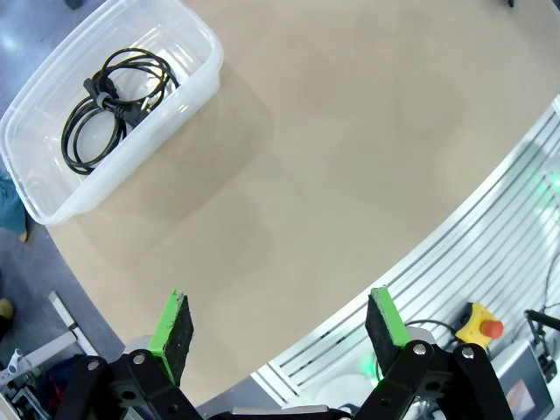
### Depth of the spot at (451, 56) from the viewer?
43.5 centimeters

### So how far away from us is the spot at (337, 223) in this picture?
44.1 centimeters

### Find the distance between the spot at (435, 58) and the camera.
43.6 centimeters

